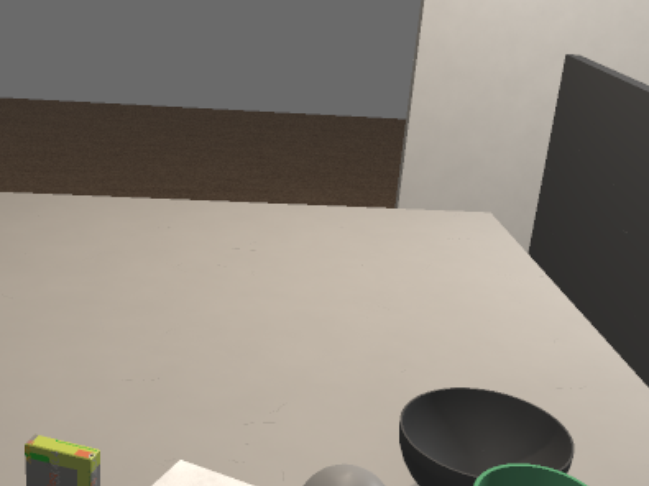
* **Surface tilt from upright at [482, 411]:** 14°
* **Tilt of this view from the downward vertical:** 70°
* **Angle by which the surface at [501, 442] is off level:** 54°
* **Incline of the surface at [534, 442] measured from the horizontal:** 66°
